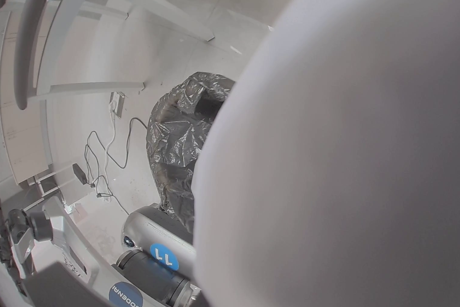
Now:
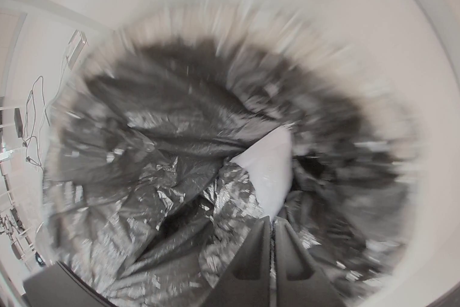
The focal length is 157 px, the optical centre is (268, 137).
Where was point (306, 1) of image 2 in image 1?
[252, 14]
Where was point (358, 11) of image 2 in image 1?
[292, 0]
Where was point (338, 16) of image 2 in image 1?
[277, 13]
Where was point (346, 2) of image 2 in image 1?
out of view
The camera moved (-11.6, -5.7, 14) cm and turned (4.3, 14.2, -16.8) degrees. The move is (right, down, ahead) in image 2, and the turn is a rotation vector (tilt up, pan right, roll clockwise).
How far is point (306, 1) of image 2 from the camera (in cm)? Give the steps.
Same point in image 1: (252, 14)
Lens distortion: too large to triangulate
Depth by eye ~ 24.6 cm
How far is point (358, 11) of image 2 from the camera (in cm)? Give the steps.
Same point in image 1: (292, 0)
Lens distortion: too large to triangulate
Depth by eye ~ 25.1 cm
